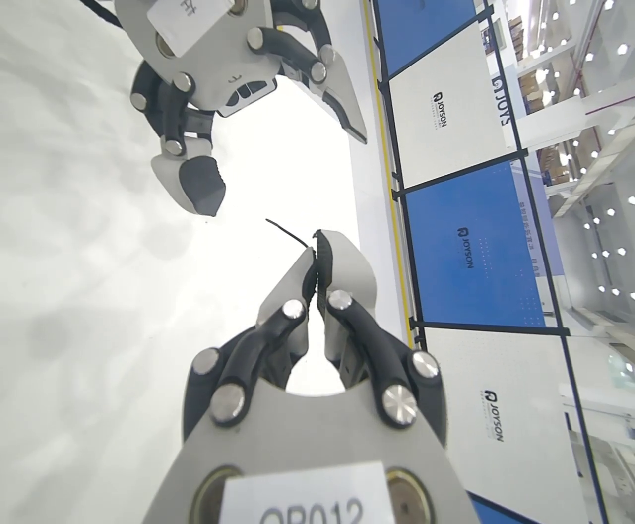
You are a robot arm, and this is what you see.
Operator: Distance from camera: which is greater, the spot at (139, 12) or the spot at (467, 394)?
A: the spot at (139, 12)
B: the spot at (467, 394)
Robot: B: the spot at (467, 394)
Operator: Distance from camera: which is greater, the spot at (179, 256) or the spot at (105, 380)?
A: the spot at (105, 380)
B: the spot at (179, 256)
Robot: B: the spot at (179, 256)
Operator: Estimate how far the spot at (379, 184) lies from the spot at (467, 394) in the physical scene.
A: 6.7 feet
B: 14.4 feet
C: 31.0 feet
Robot: A: 6.7 feet
Operator: What is the depth value of the spot at (379, 184)?
A: 2.4 feet
B: 7.3 feet
C: 5.0 feet
D: 3.5 feet
Robot: B: 7.3 feet
Operator: I'd like the distance from the camera to the spot at (463, 312).
A: 6.6 feet
B: 14.4 feet
C: 1.4 feet
D: 3.0 feet
Robot: A: 6.6 feet
Operator: Is the spot at (458, 78) out past 4 feet from the camera?
A: No
B: Yes
Robot: B: Yes
Operator: I'd like to know the distance between the spot at (458, 78) and the spot at (105, 380).
A: 6.4 feet
B: 10.0 feet
C: 15.4 feet
D: 4.2 feet
Robot: B: 10.0 feet
